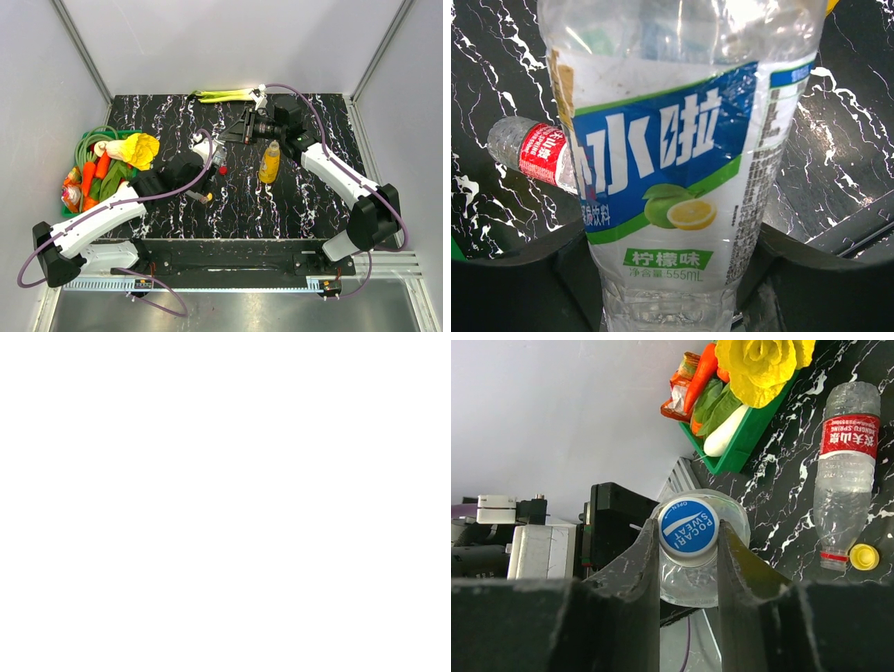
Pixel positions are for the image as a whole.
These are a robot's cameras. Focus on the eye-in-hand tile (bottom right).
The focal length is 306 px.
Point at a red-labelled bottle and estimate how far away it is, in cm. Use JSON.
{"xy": [845, 466], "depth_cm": 35.5}
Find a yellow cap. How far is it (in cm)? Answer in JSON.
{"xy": [864, 556], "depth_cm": 36.2}
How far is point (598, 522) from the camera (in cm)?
22.2
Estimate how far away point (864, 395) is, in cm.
35.8
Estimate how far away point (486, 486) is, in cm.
73.3
